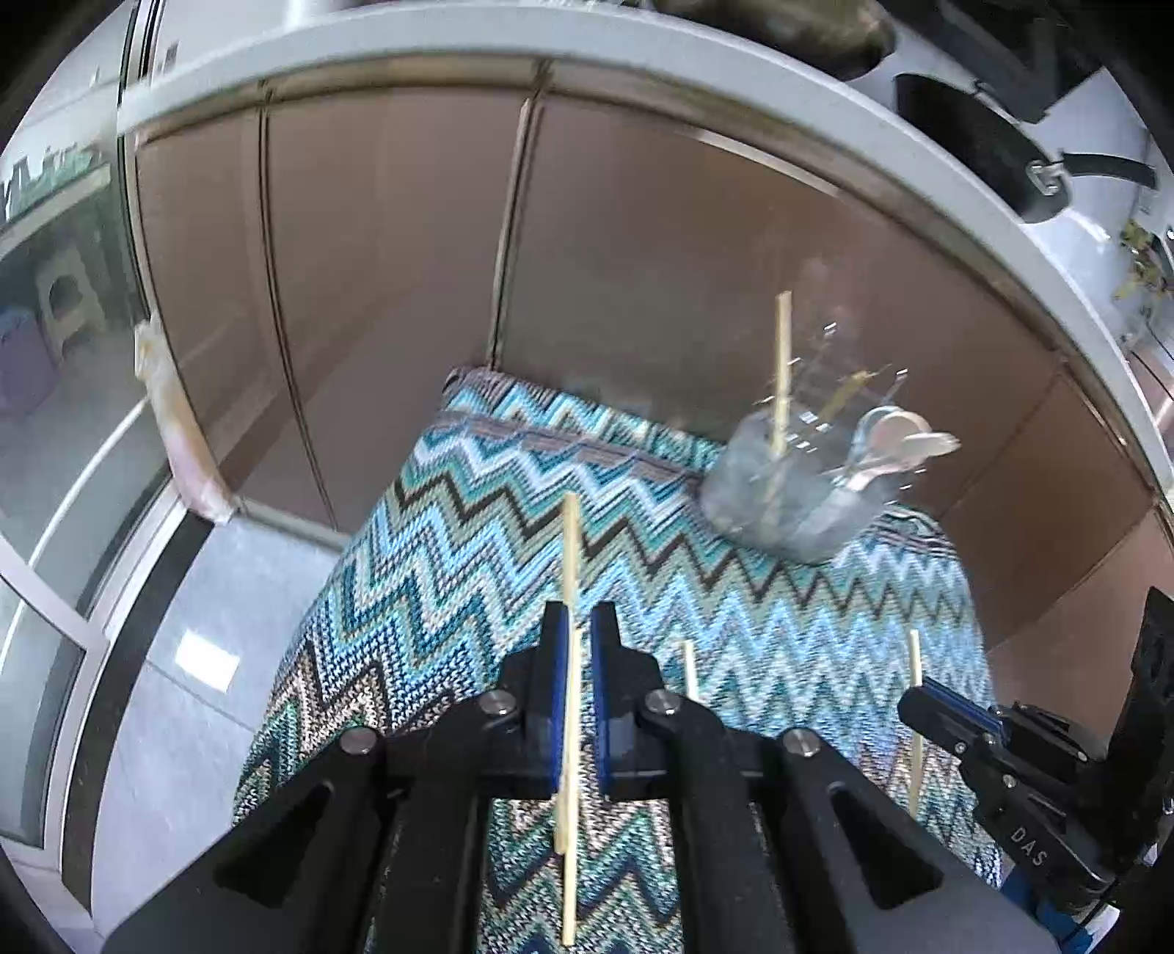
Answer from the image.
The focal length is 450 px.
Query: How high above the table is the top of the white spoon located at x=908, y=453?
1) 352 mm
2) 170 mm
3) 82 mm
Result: 2)
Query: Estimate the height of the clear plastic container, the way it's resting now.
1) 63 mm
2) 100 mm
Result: 2)
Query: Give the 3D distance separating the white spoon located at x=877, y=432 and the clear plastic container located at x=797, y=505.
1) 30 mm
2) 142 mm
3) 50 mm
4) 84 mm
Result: 4)
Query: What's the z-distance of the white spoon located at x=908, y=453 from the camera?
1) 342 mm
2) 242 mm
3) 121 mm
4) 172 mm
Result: 2)
